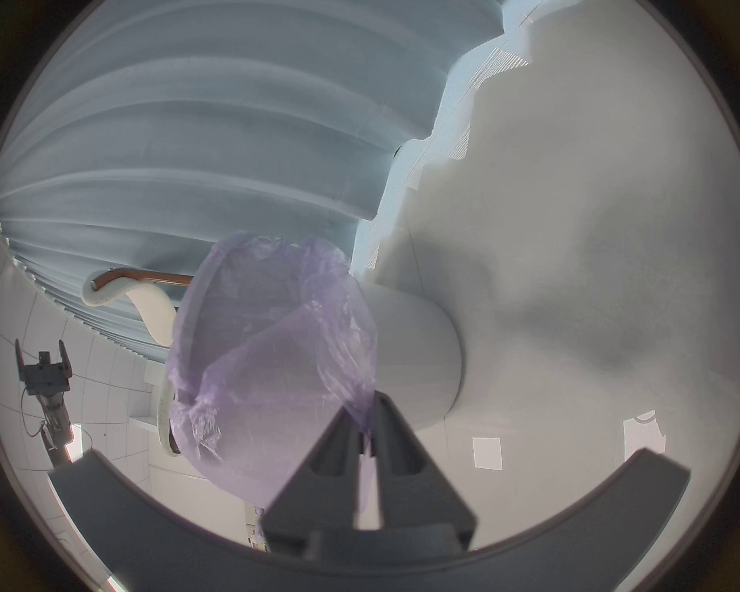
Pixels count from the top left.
> How much distance separates the camera from the point at (405, 163)?
~14 inches
> Tell me the distance between the camera and the point at (533, 261).
~6 inches
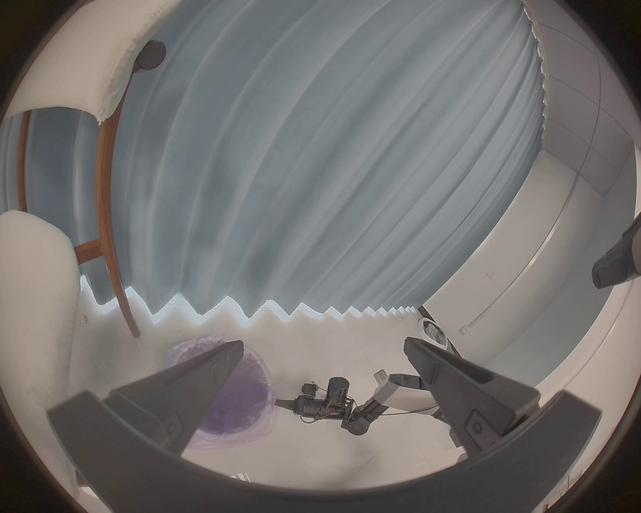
> How much distance separates the camera from the point at (471, 261)?
~66 inches
> Tell me the distance between the camera and the point at (265, 402).
~13 inches
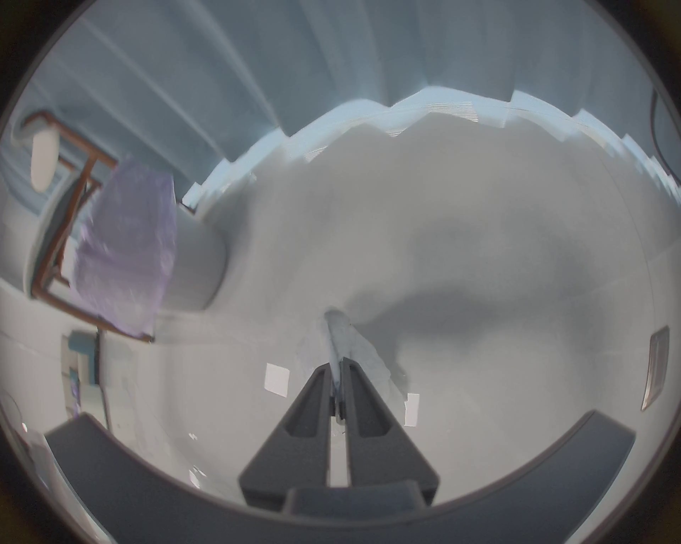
> How much distance separates the camera from the point at (193, 381)?
~10 inches
> Tell me the distance between the camera and the point at (249, 115).
~13 inches
